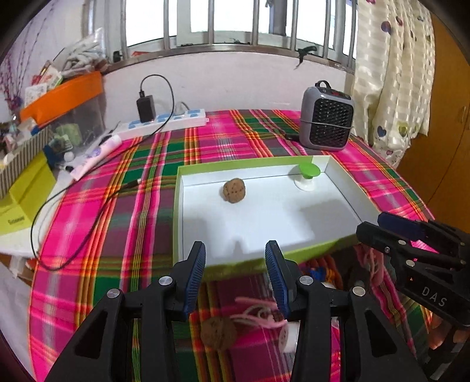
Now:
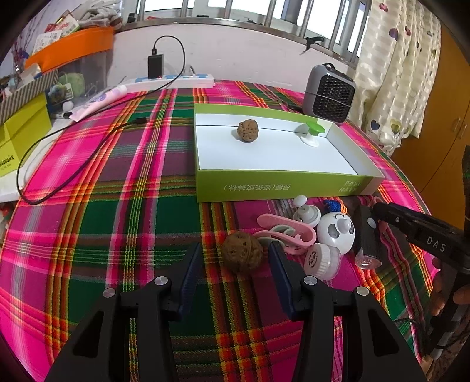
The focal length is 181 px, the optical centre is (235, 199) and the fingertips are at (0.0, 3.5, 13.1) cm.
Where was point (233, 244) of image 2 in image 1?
[206, 332]
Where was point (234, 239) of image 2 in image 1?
[208, 327]
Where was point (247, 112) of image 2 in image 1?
[234, 166]
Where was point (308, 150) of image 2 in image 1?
[302, 199]
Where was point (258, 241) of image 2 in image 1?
[232, 324]
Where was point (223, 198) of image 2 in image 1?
[207, 279]
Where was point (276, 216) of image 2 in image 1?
[252, 299]
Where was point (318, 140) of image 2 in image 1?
[315, 180]
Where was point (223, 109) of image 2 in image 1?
[208, 168]
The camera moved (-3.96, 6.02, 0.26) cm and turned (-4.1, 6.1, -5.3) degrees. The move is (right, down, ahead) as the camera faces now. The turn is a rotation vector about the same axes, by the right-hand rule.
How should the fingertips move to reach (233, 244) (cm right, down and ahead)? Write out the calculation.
Match in image 1: (206, 332)
Lens distortion: too large to triangulate
Estimated depth ≈ 10.9 cm
Right of the camera = (x − centre x) × depth / focal length = (233 − 235) × 10.9 / 181 = -0.1 cm
Down from the camera = (y − centre y) × depth / focal length = (244 − 199) × 10.9 / 181 = 2.7 cm
Offset = (right, down, depth) − fingertips = (-0.1, 2.7, 10.9) − (0.0, 3.5, 13.1) = (-0.1, -0.8, -2.2) cm
Between the fingers? maybe
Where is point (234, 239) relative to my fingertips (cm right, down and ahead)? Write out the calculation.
Match in image 1: (208, 327)
Lens distortion: too large to triangulate
Estimated depth ≈ 11.2 cm
Right of the camera = (x − centre x) × depth / focal length = (234 − 235) × 11.2 / 181 = -0.1 cm
Down from the camera = (y − centre y) × depth / focal length = (239 − 199) × 11.2 / 181 = 2.5 cm
Offset = (right, down, depth) − fingertips = (-0.1, 2.5, 11.2) − (0.0, 3.5, 13.1) = (-0.1, -1.0, -1.9) cm
Between the fingers? maybe
